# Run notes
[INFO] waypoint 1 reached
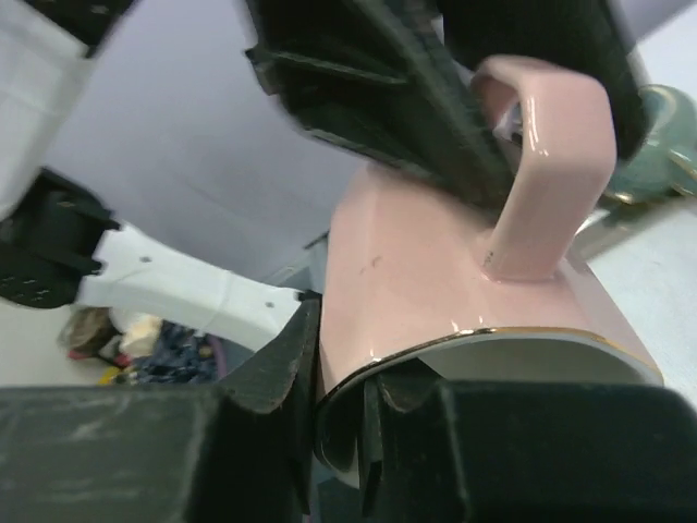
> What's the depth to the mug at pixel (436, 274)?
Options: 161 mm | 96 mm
96 mm
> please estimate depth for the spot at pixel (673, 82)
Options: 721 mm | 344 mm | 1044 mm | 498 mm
498 mm
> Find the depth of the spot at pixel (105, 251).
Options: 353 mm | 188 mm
353 mm
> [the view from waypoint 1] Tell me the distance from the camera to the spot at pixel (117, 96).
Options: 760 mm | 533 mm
533 mm
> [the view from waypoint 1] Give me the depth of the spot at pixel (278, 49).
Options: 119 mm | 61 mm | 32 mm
119 mm
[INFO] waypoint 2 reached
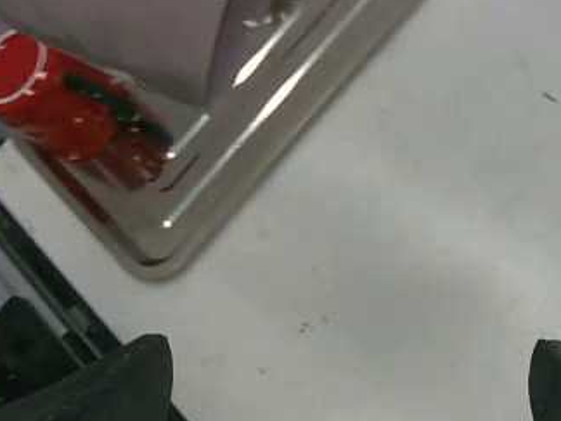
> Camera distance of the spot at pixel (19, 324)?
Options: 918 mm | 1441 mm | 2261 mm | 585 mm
585 mm
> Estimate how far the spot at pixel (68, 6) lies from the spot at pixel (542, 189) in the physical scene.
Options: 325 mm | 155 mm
325 mm
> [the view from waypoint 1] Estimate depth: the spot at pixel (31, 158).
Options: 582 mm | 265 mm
265 mm
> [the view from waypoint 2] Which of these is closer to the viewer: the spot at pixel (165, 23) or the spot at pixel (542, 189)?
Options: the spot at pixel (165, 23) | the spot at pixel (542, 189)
the spot at pixel (165, 23)
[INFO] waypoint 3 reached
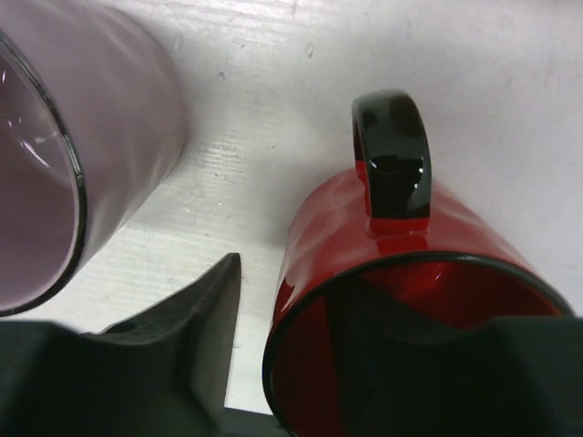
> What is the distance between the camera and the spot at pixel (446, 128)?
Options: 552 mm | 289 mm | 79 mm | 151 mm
151 mm
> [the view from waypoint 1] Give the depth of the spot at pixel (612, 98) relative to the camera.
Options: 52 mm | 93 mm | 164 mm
93 mm
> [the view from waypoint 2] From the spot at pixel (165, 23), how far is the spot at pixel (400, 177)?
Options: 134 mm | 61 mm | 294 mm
294 mm
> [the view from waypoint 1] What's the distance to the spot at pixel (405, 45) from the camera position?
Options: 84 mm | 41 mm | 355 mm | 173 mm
84 mm
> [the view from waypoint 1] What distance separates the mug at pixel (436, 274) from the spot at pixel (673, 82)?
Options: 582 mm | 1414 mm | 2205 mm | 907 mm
582 mm
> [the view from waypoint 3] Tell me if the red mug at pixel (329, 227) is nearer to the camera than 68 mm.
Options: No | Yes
No
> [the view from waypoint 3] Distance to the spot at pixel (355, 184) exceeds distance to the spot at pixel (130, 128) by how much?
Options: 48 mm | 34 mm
34 mm
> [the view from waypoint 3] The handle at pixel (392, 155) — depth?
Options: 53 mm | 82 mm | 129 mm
82 mm
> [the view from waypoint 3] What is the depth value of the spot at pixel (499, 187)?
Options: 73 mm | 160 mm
160 mm
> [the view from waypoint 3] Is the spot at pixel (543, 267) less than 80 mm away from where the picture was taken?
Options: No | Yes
No
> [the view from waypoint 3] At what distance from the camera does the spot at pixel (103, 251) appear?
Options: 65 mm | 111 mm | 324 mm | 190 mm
190 mm
